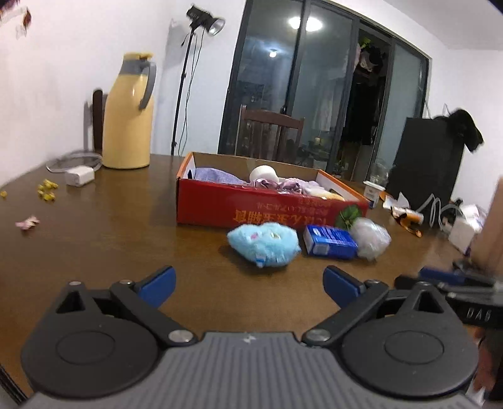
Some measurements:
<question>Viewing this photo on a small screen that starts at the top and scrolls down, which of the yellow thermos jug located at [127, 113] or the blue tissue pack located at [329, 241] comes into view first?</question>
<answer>the yellow thermos jug</answer>
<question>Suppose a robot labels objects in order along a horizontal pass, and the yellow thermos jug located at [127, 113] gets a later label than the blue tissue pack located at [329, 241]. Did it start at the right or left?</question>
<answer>right</answer>
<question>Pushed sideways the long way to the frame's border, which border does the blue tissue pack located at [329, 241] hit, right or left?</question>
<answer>left</answer>
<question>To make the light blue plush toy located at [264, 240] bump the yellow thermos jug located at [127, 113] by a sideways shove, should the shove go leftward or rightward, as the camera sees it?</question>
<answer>leftward</answer>
